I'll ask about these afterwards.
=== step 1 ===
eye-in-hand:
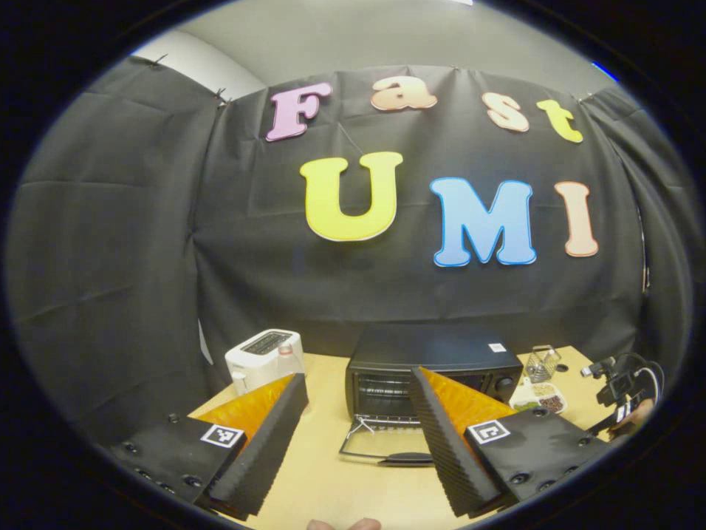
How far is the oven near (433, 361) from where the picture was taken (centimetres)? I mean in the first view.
about 40.2 cm

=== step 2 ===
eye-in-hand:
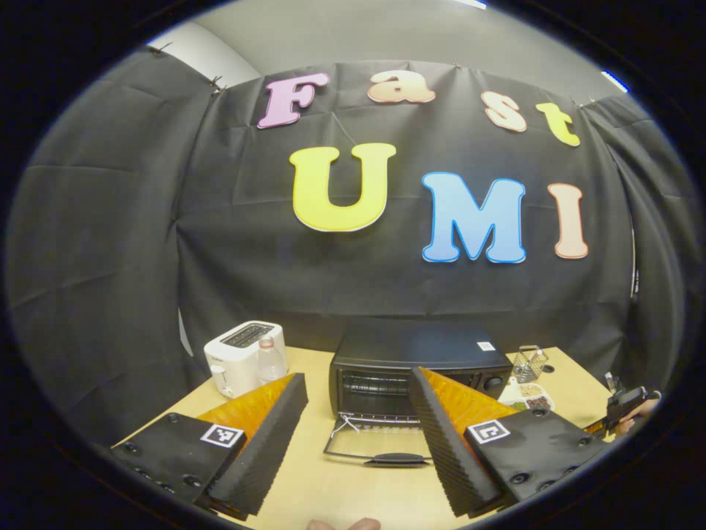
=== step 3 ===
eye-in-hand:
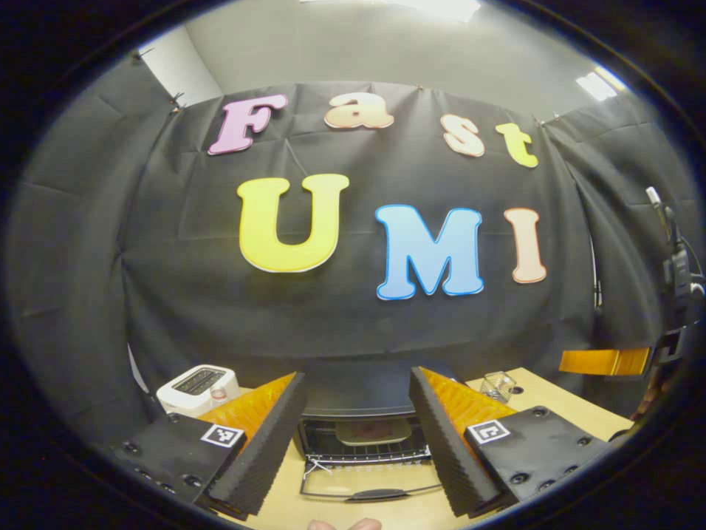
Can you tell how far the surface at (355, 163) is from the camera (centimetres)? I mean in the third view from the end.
about 73.9 cm

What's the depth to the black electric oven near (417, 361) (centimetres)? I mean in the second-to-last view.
about 38.5 cm

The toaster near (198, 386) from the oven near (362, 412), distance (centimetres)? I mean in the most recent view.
about 39.7 cm

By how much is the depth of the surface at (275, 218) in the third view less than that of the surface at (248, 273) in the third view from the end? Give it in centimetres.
16.3 cm

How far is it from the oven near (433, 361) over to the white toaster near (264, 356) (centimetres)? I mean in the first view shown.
about 39.5 cm

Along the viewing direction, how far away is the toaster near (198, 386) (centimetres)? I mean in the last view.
about 40.1 cm

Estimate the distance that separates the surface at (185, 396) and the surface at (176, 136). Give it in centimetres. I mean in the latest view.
about 110.4 cm

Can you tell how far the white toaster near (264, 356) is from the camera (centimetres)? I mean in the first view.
about 51.6 cm

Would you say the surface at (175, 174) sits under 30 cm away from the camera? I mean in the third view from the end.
no

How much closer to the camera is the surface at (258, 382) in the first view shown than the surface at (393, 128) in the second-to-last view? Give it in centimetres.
18.9 cm

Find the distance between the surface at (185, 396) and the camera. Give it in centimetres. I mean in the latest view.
about 34.5 cm

